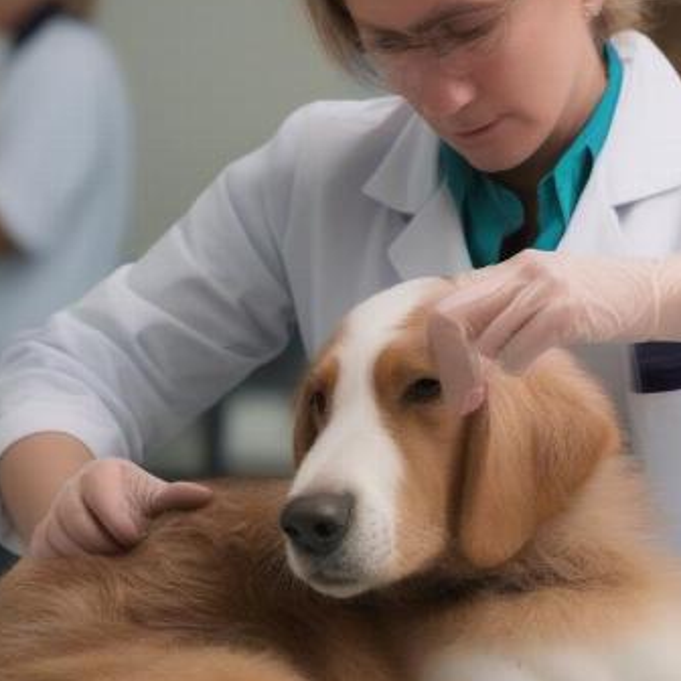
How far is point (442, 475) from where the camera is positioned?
1172 millimetres

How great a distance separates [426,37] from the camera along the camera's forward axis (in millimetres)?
1394

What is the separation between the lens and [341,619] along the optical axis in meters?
1.23

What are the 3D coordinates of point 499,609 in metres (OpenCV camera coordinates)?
(0.09, 0.16, 1.19)

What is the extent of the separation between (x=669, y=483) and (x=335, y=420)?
0.37 m

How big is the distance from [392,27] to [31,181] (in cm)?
231

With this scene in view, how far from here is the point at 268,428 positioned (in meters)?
3.60

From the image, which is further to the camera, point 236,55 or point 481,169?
point 236,55

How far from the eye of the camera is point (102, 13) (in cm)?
374

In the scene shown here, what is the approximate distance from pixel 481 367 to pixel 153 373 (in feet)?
1.98

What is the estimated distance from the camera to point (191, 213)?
176 cm

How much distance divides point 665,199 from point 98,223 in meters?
2.25

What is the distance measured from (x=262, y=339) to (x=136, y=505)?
1.51ft

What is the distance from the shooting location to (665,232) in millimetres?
1517

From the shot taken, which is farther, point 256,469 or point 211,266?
point 256,469

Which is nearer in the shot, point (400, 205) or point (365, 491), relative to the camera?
point (365, 491)

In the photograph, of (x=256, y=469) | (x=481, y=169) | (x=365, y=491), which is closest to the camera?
(x=365, y=491)

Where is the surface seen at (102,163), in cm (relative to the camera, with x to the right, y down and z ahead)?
(-43, -32, 366)

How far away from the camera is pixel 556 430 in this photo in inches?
46.9

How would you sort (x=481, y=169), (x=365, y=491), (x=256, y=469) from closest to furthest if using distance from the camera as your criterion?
1. (x=365, y=491)
2. (x=481, y=169)
3. (x=256, y=469)

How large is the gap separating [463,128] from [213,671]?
48 centimetres

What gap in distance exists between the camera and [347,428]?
1.17 meters

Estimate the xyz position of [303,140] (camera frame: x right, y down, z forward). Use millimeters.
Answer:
(-32, -172, 1722)
